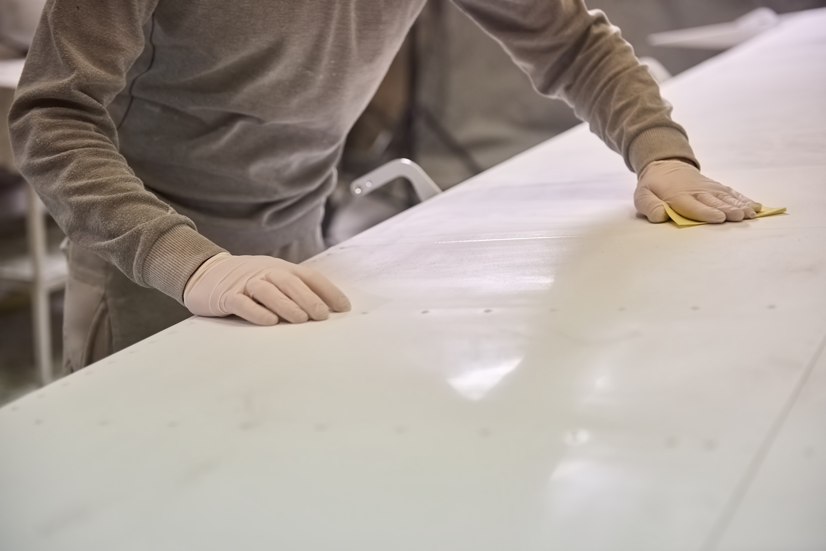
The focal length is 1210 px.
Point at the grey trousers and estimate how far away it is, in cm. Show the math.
Position in the image: (127, 304)
Endpoints: (62, 324), (323, 244)
Size in the image = sqrt((323 - 62)^2 + (324 - 244)^2) = 273 px
Real size: about 39.6 cm
Depth = focal length * real size / size in the image = 1210 * 39.6 / 273 = 175.5 cm
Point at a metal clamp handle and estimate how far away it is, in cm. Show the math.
Position in the image: (394, 173)
Endpoints: (353, 180), (437, 186)
Size in the image = sqrt((437 - 353)^2 + (186 - 180)^2) = 84 px
Real size: about 14.7 cm
Depth = focal length * real size / size in the image = 1210 * 14.7 / 84 = 211.8 cm
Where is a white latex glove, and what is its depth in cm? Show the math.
Position in the image: (261, 290)
Endpoints: (186, 284), (348, 300)
Size in the image = sqrt((348 - 186)^2 + (300 - 284)^2) = 163 px
Real size: about 17.9 cm
Depth = focal length * real size / size in the image = 1210 * 17.9 / 163 = 132.9 cm
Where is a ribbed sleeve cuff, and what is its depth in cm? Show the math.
Position in the image: (176, 259)
Endpoints: (150, 286), (200, 234)
Size in the image = sqrt((200 - 150)^2 + (286 - 234)^2) = 72 px
Real size: about 8.0 cm
Depth = focal length * real size / size in the image = 1210 * 8.0 / 72 = 134.4 cm
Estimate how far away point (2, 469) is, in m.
1.094
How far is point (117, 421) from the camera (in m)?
1.144
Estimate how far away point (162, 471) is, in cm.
107.3
